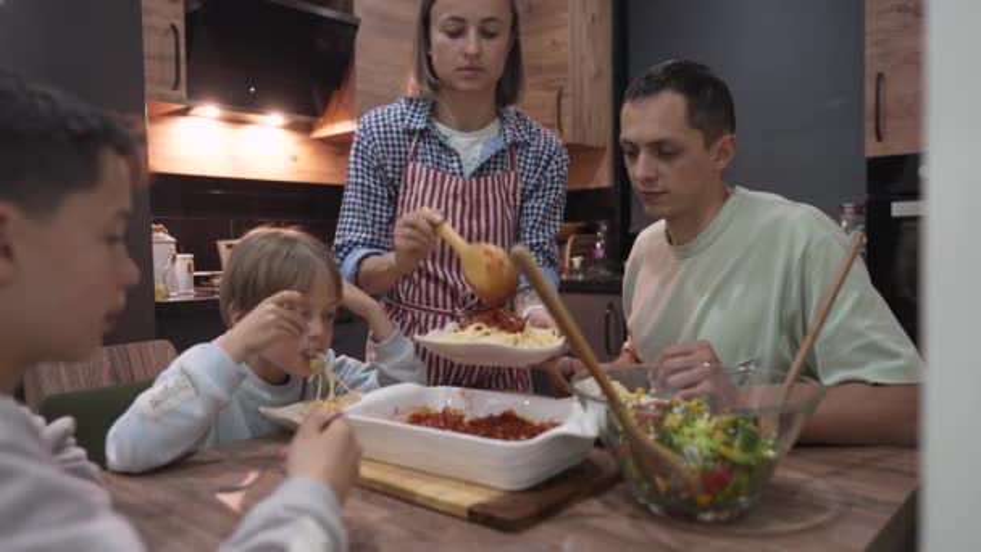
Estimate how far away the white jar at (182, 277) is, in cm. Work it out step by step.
Opposite edges: (183, 253), (183, 295)
Real size parallel to the image plane: about 16.8 cm
Size in the image = 295 - 253 = 42 px
Focal length: about 730 px
Depth = focal length * real size / size in the image = 730 * 16.8 / 42 = 292.0 cm
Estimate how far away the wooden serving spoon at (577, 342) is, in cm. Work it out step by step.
Opposite edges: (509, 252), (690, 493)
Real size parallel to the image plane: about 32.7 cm
Size in the image = sqrt((690 - 509)^2 + (493 - 252)^2) = 301 px
Depth = focal length * real size / size in the image = 730 * 32.7 / 301 = 79.3 cm
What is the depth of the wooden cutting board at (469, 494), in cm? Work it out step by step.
Opposite edges: (359, 485), (619, 475)
Real size parallel to the image plane: about 31.6 cm
Size in the image = sqrt((619 - 359)^2 + (485 - 475)^2) = 260 px
Depth = focal length * real size / size in the image = 730 * 31.6 / 260 = 88.7 cm
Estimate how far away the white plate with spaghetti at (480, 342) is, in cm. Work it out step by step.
Opposite edges: (415, 341), (564, 350)
Real size parallel to the image plane: about 22.6 cm
Size in the image = sqrt((564 - 415)^2 + (350 - 341)^2) = 149 px
Depth = focal length * real size / size in the image = 730 * 22.6 / 149 = 110.7 cm
